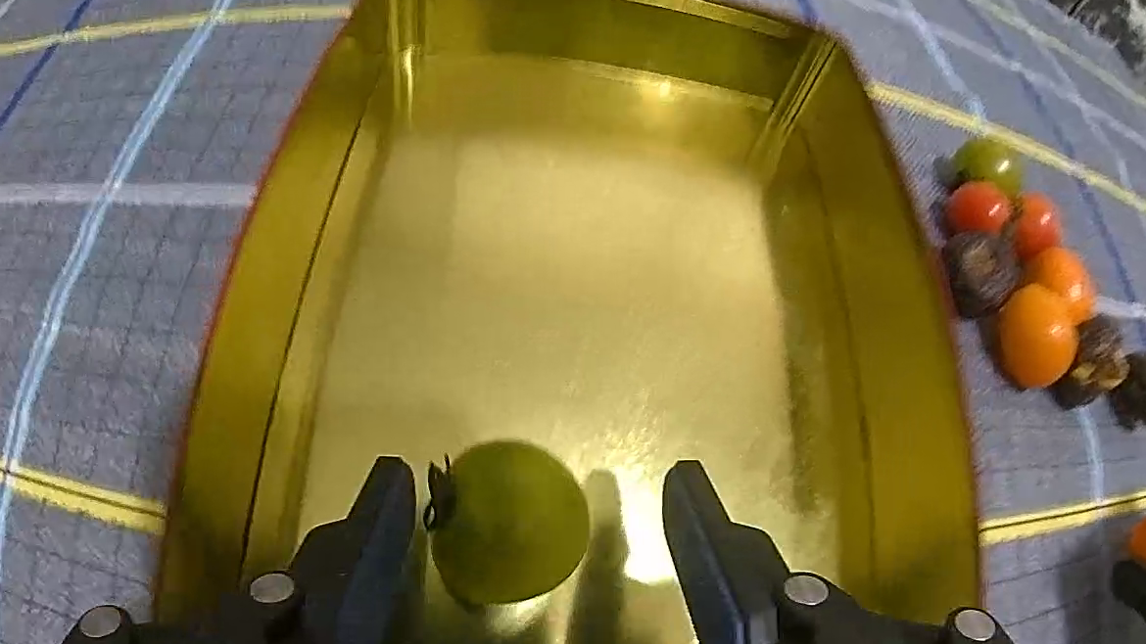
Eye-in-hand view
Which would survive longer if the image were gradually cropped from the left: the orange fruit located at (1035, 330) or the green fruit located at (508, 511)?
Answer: The orange fruit
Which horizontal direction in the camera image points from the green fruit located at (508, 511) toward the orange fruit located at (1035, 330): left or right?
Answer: Right
